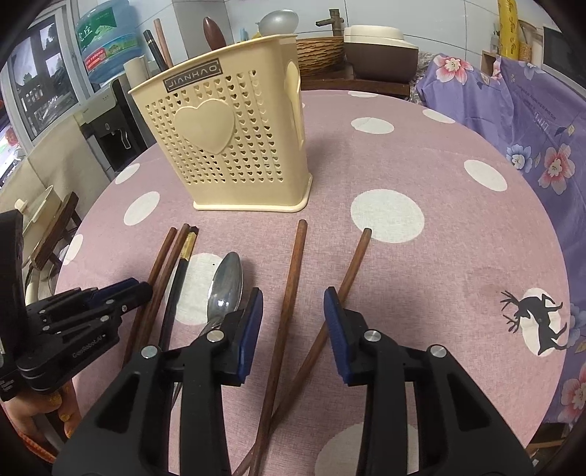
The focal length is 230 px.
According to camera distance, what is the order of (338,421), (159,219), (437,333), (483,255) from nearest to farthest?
1. (338,421)
2. (437,333)
3. (483,255)
4. (159,219)

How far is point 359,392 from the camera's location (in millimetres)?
110

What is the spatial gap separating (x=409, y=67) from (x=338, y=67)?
289 millimetres

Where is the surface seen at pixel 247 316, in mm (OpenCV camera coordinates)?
(-20, 34, 91)

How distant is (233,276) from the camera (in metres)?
0.154

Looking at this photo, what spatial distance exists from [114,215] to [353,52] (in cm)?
72.0

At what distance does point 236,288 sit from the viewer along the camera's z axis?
0.151 m

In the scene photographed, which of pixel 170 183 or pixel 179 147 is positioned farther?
pixel 170 183

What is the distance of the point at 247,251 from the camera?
0.194 meters

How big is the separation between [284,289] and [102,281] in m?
0.228

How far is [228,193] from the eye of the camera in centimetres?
21.6

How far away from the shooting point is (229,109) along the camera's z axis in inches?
5.43

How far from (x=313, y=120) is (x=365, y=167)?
0.560 feet

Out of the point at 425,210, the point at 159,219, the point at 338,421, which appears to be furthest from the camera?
the point at 159,219

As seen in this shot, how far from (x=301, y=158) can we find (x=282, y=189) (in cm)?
3.2

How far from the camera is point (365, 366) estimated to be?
6.3 centimetres

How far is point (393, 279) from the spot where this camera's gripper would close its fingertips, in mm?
79

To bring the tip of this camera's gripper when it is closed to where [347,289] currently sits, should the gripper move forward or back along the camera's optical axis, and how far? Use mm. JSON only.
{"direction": "forward", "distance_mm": 25}

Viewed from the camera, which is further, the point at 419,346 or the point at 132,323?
the point at 132,323

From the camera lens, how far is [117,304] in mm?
124

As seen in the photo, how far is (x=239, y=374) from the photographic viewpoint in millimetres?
61

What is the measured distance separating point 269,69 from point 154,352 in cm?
15.7

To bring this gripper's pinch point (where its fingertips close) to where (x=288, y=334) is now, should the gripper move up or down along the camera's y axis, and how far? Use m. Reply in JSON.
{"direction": "down", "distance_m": 0.030}

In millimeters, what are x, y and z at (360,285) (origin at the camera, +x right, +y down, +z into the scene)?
(49, 36, 157)

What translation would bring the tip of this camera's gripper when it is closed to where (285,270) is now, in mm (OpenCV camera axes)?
(-7, -10, 46)

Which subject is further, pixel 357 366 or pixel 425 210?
pixel 425 210

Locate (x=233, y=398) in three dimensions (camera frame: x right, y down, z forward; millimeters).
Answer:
(-39, 107, 117)
